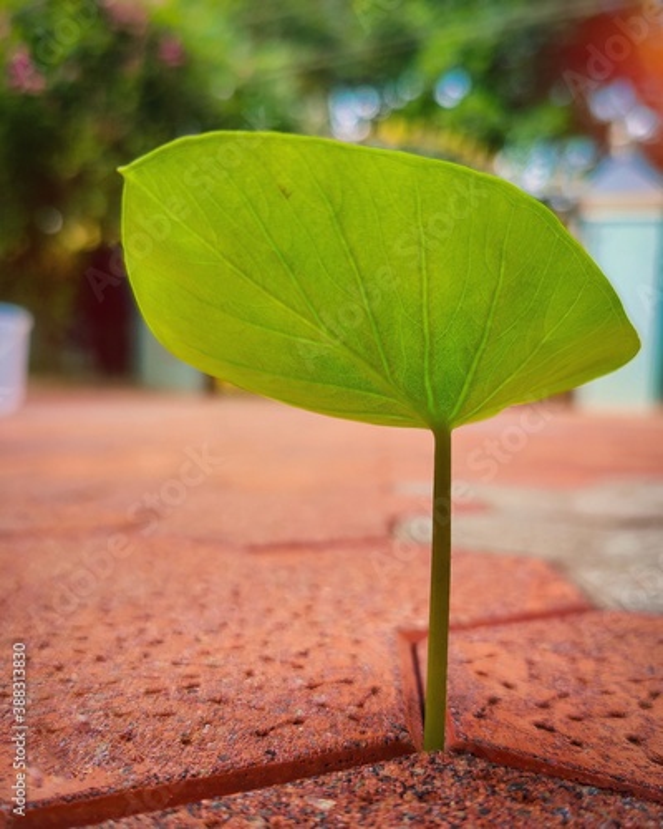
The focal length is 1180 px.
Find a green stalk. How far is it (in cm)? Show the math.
Position in the image: (438, 597)
Edges: (435, 750), (445, 428)
Apparent span = √((445 - 435)² + (750 - 428)²) = 322 px
True span ≈ 4.7 cm
Distance from the camera = focal length × true span / apparent span = 1180 × 4.7 / 322 = 17.2 cm
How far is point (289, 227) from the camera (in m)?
0.15
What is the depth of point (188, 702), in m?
0.20
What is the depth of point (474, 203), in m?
0.15
